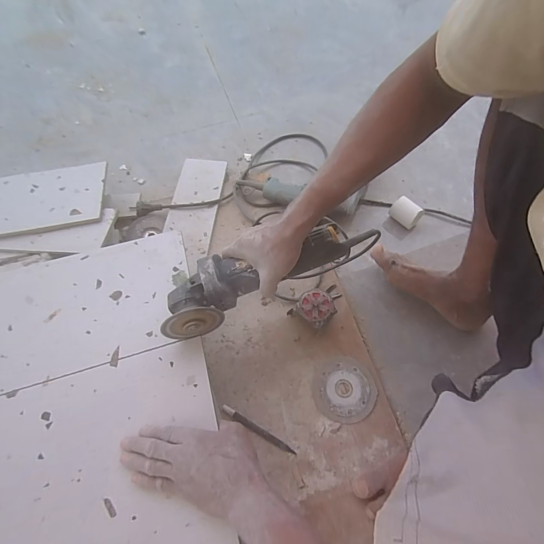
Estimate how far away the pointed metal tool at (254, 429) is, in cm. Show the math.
Opposite edges: (221, 407), (295, 455)
Actual size across the view ≈ 13.9 cm
Apparent size = √((295 - 221)² + (455 - 407)²) = 88 px
Focal length ≈ 330 px
Depth = focal length × actual size / apparent size = 330 × 13.9 / 88 = 52.1 cm
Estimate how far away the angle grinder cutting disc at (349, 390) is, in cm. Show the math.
Opposite edges: (344, 357), (345, 424)
Actual size across the view ≈ 11.2 cm
Apparent size = √((345 - 344)² + (424 - 357)²) = 67 px
Depth = focal length × actual size / apparent size = 330 × 11.2 / 67 = 55.2 cm
